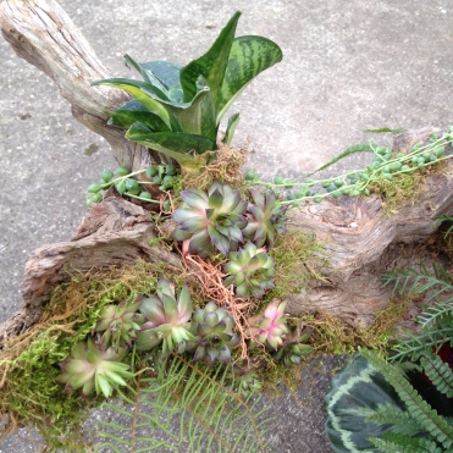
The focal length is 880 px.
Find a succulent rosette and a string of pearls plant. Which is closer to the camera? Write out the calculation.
Succulent rosette: at (166, 320), depth: about 61.6 cm
String of pearls plant: at (385, 165), depth: about 75.8 cm
Compare the depths: 61.6 < 75.8
Closer: succulent rosette
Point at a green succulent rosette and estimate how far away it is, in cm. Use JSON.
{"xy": [210, 220], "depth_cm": 64.7}
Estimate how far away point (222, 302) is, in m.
0.650
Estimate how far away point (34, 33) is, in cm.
68.9
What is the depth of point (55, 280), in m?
0.628
